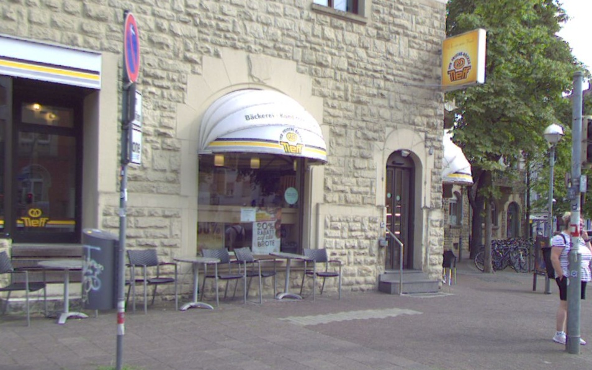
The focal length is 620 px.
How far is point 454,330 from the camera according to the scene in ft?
26.6

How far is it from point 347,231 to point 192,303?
370 cm

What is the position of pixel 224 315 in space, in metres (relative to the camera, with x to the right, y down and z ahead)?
(-1.00, 1.73, 8.45)

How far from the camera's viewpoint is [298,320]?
824 centimetres

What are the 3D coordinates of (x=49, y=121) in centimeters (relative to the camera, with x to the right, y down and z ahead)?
(-467, -115, 1192)

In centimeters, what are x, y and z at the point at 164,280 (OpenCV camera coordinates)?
(-186, 131, 871)

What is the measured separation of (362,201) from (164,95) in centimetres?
428

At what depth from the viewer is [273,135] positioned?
9636mm

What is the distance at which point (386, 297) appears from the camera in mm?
10809

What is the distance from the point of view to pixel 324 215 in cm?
1136

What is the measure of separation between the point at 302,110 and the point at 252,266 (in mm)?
2639

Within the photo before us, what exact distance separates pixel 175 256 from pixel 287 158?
10.5 ft

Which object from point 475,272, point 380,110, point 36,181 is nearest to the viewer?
point 380,110

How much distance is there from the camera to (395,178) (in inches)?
612

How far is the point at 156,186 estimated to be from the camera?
9.65 m

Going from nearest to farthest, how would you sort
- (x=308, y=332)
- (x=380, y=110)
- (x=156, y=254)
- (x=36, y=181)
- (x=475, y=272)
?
(x=308, y=332)
(x=156, y=254)
(x=380, y=110)
(x=36, y=181)
(x=475, y=272)

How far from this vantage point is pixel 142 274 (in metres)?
9.05

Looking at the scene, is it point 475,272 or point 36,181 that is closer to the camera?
point 36,181

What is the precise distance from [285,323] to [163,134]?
3622mm

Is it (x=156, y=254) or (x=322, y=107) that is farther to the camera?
(x=322, y=107)

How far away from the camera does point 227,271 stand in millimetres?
10184

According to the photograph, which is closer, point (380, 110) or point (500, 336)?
point (500, 336)

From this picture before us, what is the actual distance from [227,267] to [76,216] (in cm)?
250
